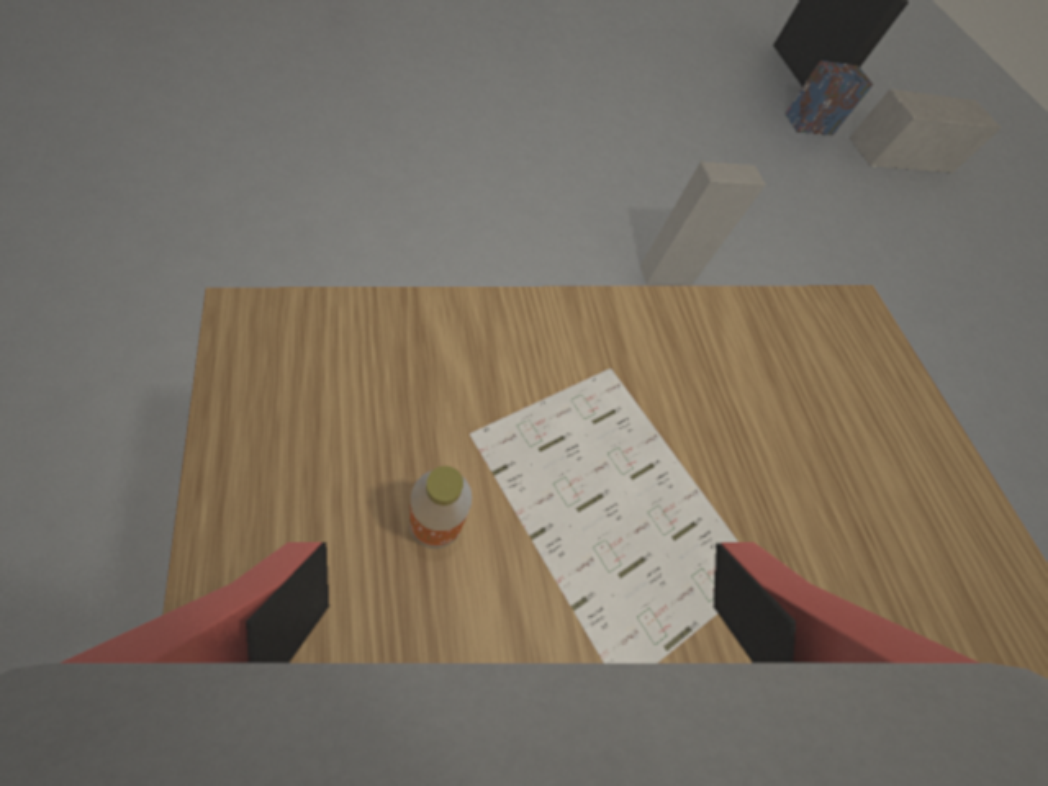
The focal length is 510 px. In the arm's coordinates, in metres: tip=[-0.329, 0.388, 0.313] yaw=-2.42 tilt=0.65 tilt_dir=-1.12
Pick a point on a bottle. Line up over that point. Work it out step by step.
Bottle: at (439, 506)
Going straight down, the gripper lands at: (431, 652)
Error right in the image ~ -0.007 m
Error up in the image ~ 0.104 m
Image right, in the arm's axes = (cos(yaw), sin(yaw)) = (cos(-2.42), sin(-2.42)) = (-0.751, -0.661)
Image up, in the arm's axes = (-sin(yaw), cos(yaw)) = (0.661, -0.751)
Move = error right * image right + error up * image up = -0.007 * (-0.751, -0.661) + 0.104 * (0.661, -0.751) = (0.074, -0.073) m
Goal = tip + move = (-0.329, 0.388) + (0.074, -0.073) = (-0.255, 0.315) m
Distance to move = sqrt(0.074**2 + (-0.073)**2) = 0.104 m
Lined up before moving (within 0.02 m)? 0.104 >= 0.02, so no
